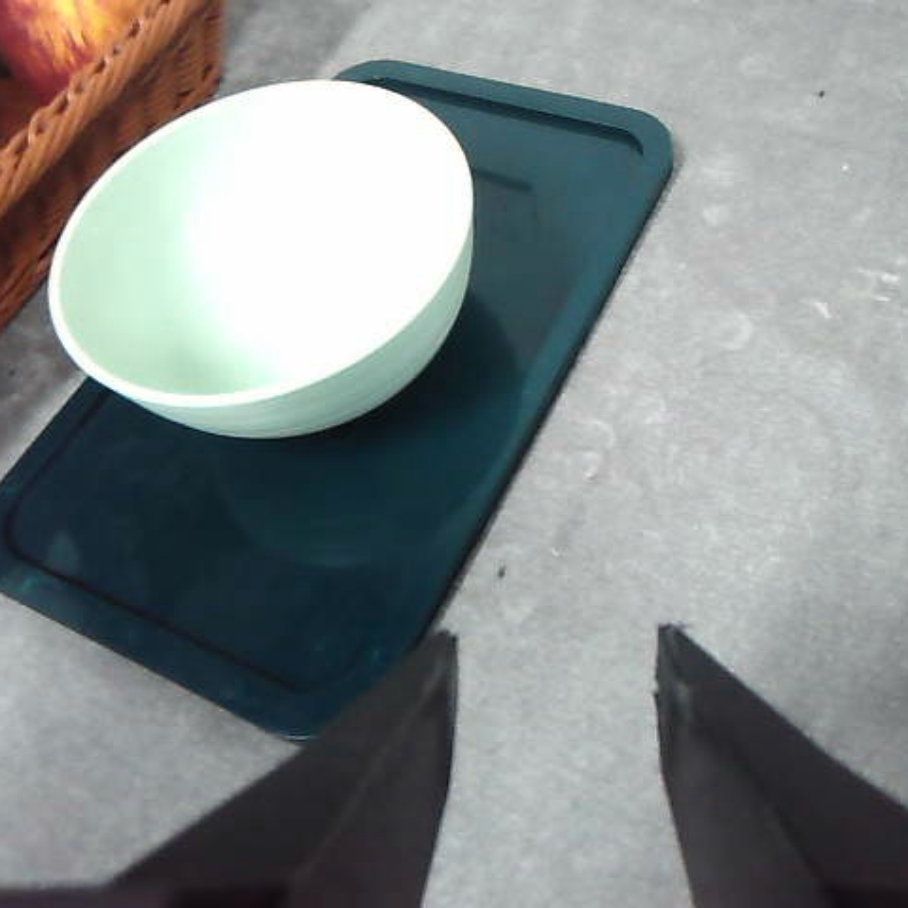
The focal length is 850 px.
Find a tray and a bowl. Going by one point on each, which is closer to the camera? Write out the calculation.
Tray: at (265, 572), depth ≈ 27.3 cm
Bowl: at (261, 273), depth ≈ 31.5 cm
Depths: 27.3 < 31.5
Closer to the camera: tray
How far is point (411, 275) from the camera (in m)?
0.30
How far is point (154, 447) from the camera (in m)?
0.30
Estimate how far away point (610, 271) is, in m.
0.31
